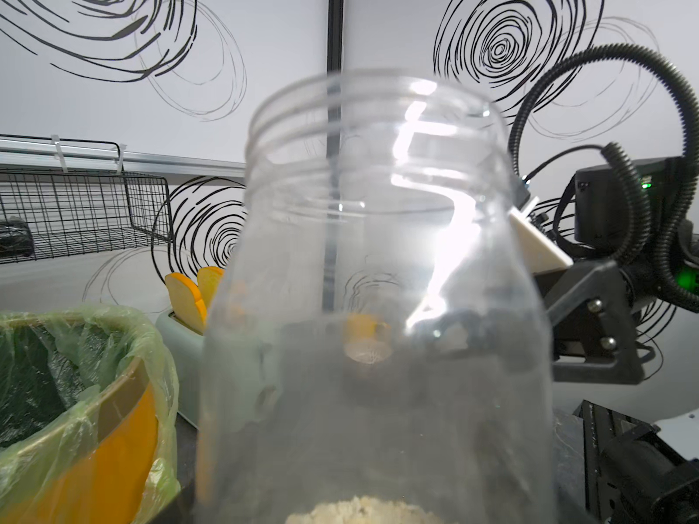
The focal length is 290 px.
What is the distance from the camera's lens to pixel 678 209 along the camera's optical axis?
17.4 centimetres

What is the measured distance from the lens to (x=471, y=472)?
73 mm

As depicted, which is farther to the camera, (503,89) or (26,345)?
(503,89)

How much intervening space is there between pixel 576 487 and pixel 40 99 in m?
0.951

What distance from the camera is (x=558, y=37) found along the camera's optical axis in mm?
536

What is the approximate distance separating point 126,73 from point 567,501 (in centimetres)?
70.5

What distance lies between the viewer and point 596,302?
160mm

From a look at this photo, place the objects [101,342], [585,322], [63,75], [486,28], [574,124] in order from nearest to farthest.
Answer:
[585,322] → [101,342] → [63,75] → [574,124] → [486,28]

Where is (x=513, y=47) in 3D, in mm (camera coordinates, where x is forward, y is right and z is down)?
(582, 335, -409)

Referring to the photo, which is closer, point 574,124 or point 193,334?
point 193,334

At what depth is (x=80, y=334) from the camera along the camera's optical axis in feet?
0.977

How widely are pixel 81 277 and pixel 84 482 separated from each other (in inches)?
18.28

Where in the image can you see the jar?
(373, 272)

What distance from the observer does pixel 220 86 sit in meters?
0.635

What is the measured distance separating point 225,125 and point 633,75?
30.82 inches

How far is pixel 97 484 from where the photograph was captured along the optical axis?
191 mm

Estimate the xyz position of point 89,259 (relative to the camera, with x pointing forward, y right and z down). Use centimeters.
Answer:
(53.1, -44.4, -0.4)

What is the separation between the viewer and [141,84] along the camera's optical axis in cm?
53.3
